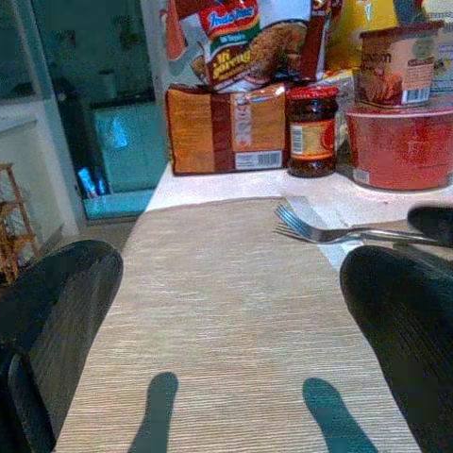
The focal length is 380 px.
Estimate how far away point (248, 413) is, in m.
0.169
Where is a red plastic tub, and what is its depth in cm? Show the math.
Location: (405, 148)
Edge pixels: (413, 108), (421, 189)
Span in the image = √((421 − 413)² + (189 − 108)²) = 81 px
Real span ≈ 8.1 cm
Distance = focal length × real span ÷ span in the image = 380 × 8.1 ÷ 81 = 38.0 cm
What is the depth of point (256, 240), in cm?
32.8
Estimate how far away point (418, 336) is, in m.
0.072
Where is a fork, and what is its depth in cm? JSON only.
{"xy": [300, 230], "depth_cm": 32.7}
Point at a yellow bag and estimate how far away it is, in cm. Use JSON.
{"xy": [360, 16], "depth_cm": 45.2}
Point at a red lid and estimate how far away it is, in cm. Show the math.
Location: (308, 92)
Edge pixels: (287, 95), (337, 90)
Span in the image = √((337 − 287)² + (95 − 90)²) = 50 px
Real span ≈ 5.8 cm
Distance = focal length × real span ÷ span in the image = 380 × 5.8 ÷ 50 = 44.1 cm
